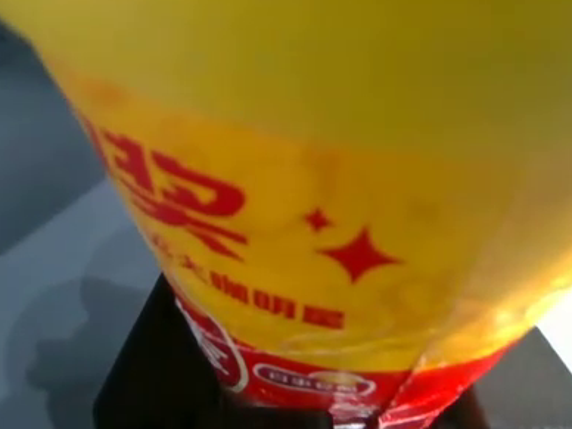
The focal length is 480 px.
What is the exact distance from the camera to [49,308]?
9.87 inches

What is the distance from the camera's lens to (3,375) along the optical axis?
22.7 centimetres

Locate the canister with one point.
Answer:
(367, 186)

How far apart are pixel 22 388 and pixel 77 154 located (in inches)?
6.03

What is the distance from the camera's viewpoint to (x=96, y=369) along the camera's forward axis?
237 millimetres

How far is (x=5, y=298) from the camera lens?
0.818 feet

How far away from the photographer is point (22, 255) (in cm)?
26.6

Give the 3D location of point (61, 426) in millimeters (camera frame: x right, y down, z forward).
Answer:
(-102, 96, 219)

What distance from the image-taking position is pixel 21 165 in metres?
0.302

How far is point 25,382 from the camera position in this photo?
227mm

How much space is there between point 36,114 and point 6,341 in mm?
166

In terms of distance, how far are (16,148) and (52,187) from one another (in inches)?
1.65

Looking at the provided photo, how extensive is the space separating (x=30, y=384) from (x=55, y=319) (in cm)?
3.4

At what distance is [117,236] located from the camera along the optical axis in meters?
0.285

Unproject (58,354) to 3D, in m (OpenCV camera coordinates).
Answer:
(-0.112, 0.069, 0.238)
